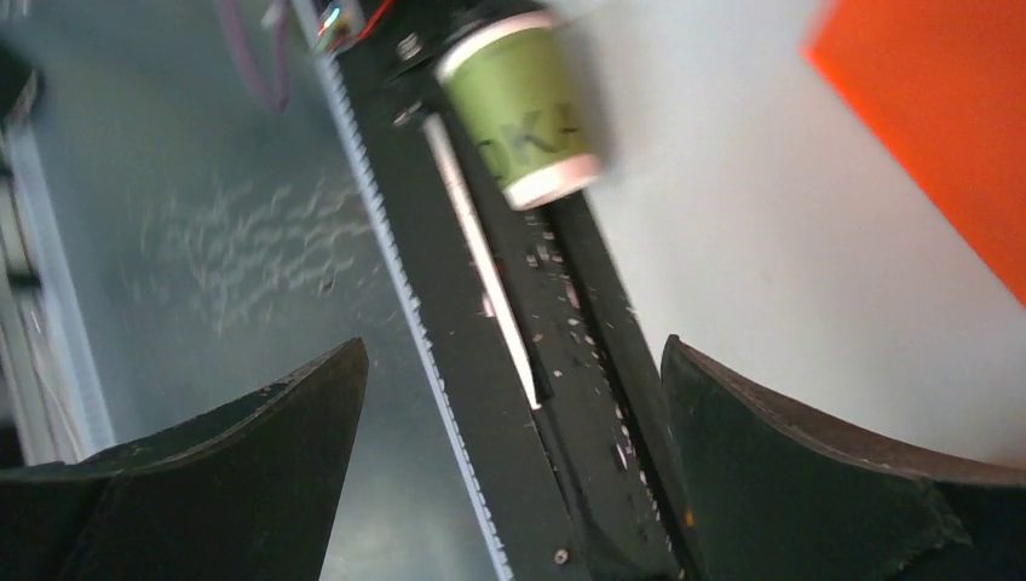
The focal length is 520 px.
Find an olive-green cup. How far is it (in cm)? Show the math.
Location: (500, 72)
Edges: (470, 135), (575, 88)
Apparent size = sqrt((575 - 470)**2 + (135 - 88)**2) = 115 px
Actual size ~ 7.2 cm
Depth = focal length * actual size / apparent size = 520 * 7.2 / 115 = 32.6 cm
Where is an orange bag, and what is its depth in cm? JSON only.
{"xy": [921, 59], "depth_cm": 24.4}
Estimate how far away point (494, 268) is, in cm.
38.7
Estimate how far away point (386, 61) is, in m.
0.410
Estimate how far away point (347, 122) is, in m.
0.422
